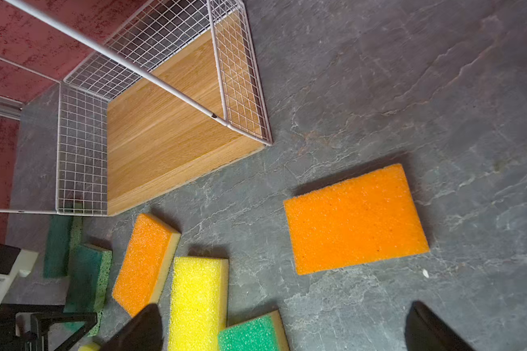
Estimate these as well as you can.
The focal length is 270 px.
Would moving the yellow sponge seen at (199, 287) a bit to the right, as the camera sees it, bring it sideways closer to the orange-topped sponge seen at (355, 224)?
yes
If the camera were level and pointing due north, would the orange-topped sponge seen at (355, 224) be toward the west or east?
east
